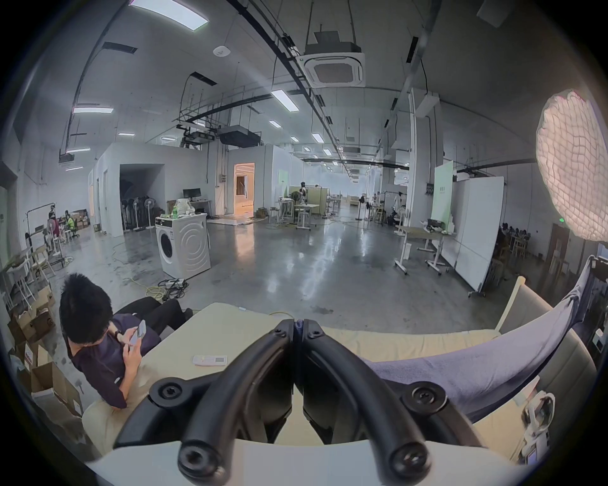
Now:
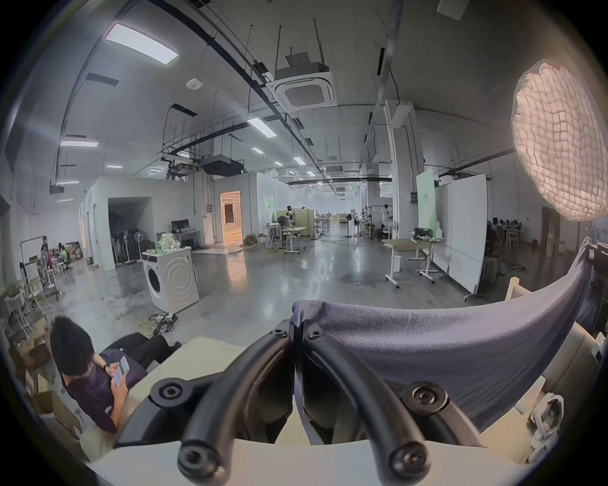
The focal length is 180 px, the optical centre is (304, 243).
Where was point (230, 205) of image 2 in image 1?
[242, 177]
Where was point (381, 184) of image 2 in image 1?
[396, 171]
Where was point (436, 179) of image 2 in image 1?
[454, 174]
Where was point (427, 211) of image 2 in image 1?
[442, 204]
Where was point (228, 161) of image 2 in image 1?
[245, 132]
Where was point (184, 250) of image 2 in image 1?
[200, 216]
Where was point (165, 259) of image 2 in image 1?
[180, 224]
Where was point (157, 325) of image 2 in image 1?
[166, 291]
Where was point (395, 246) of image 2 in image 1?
[408, 233]
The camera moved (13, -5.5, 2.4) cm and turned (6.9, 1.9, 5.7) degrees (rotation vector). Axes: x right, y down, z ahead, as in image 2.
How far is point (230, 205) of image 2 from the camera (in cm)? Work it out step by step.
In image 1: (242, 177)
Lens distortion: small
With the camera's turn undone = (242, 177) rotated by (-6.9, -1.9, -5.7) degrees = (232, 207)
Parallax in x = 232 - 230 = 2 px, too small to triangulate
Depth ≈ 702.9 cm
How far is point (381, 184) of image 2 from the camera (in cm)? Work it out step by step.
In image 1: (396, 171)
Lens distortion: too large to triangulate
Depth ≈ 647.6 cm
